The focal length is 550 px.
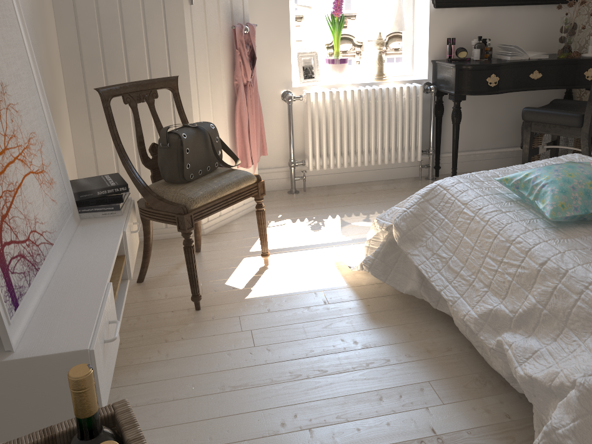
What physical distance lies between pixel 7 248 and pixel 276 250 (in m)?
1.59

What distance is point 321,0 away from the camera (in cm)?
362

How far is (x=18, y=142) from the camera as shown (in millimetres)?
1577

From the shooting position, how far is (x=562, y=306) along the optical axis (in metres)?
1.45

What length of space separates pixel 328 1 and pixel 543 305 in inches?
109

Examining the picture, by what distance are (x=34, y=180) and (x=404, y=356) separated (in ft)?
4.41

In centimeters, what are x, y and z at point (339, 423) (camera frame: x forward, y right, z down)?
(169, 13, 59)

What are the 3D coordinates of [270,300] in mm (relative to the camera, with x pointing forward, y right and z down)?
(2375, -109, 328)

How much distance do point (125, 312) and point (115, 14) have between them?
1412 millimetres

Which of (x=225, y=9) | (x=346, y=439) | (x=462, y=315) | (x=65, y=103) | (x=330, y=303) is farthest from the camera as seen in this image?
(x=225, y=9)

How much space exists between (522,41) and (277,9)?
5.77 ft

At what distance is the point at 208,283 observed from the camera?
8.35 ft

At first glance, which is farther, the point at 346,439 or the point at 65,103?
the point at 65,103

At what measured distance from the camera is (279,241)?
2944mm

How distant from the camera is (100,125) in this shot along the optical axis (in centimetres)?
278

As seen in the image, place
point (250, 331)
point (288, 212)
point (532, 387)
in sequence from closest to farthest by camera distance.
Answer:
point (532, 387) → point (250, 331) → point (288, 212)

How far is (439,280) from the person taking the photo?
1955 millimetres

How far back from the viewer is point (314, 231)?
3053 millimetres

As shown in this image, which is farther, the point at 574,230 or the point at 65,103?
the point at 65,103

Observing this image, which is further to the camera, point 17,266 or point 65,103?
point 65,103

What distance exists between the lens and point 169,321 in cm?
225

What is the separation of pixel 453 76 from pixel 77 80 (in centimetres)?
221

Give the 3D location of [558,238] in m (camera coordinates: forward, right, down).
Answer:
(1.63, 0.77, 0.05)
